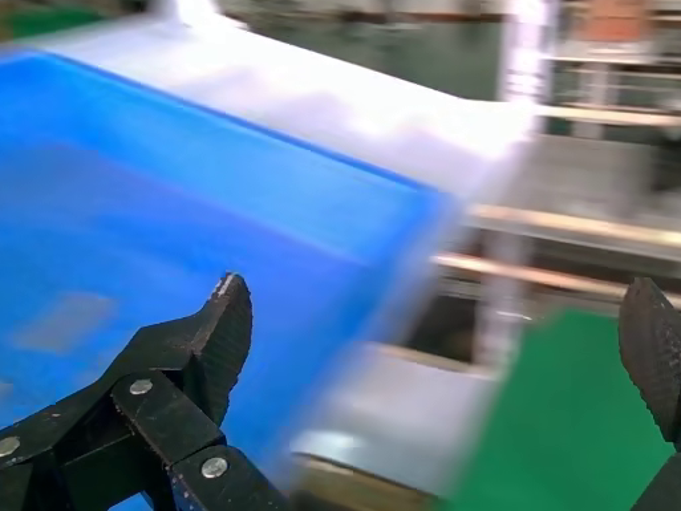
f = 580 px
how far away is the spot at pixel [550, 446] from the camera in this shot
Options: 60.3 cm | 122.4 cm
60.3 cm
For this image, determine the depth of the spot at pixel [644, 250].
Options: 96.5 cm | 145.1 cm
96.5 cm
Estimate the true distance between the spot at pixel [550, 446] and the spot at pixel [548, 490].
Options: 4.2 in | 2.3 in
2.3 in
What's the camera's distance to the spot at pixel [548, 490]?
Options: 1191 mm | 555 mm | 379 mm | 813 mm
555 mm
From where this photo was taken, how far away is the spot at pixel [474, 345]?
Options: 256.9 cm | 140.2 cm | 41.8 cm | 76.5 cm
140.2 cm
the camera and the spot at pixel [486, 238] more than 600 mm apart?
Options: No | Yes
Yes
